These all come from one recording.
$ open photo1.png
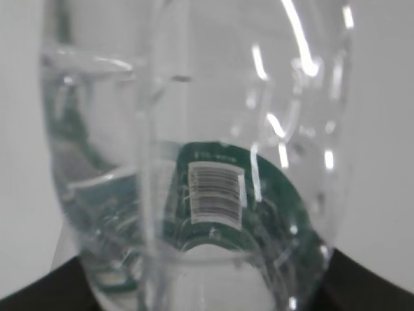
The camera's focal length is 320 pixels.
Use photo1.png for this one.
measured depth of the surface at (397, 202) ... 0.284 meters.
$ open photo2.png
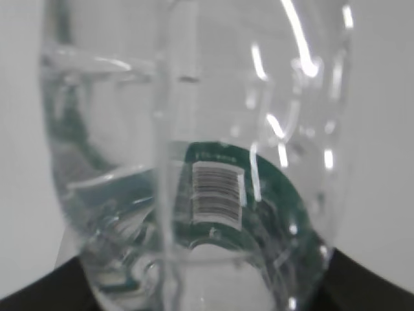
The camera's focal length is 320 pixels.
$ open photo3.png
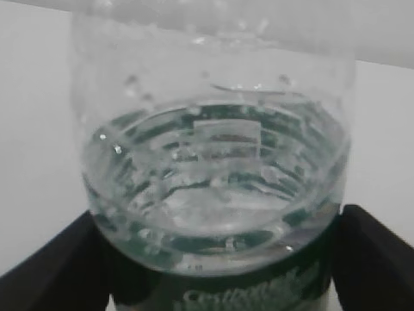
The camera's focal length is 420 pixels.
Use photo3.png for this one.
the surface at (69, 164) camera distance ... 0.241 meters.
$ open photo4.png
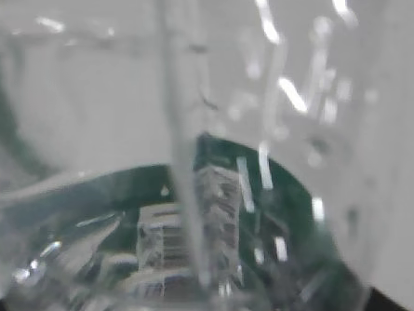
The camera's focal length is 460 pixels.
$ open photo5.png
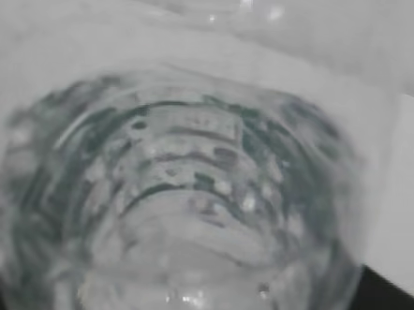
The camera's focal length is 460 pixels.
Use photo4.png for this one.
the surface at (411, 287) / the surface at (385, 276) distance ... 0.016 meters.
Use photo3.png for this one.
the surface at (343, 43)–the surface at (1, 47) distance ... 0.301 meters.
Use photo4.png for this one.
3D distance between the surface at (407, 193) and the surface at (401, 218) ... 0.017 meters.
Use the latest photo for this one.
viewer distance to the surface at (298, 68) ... 0.456 meters.
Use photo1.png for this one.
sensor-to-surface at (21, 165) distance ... 0.334 meters.
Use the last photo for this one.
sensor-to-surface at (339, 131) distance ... 0.387 meters.
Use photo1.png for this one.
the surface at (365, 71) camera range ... 0.303 meters.
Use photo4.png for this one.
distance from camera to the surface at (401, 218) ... 0.304 meters.
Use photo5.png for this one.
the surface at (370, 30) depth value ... 0.450 meters.
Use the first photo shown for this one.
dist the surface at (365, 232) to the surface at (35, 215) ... 0.325 meters.
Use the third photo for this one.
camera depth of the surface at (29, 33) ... 0.406 meters.
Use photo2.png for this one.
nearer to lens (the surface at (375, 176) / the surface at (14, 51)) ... The surface at (375, 176).
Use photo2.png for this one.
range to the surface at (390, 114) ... 0.293 meters.
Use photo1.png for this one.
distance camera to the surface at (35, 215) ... 0.335 meters.
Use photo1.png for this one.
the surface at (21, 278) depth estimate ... 0.340 meters.
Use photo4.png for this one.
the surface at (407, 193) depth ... 0.305 meters.
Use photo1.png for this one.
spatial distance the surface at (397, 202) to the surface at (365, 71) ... 0.123 meters.
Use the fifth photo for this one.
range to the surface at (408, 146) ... 0.377 meters.
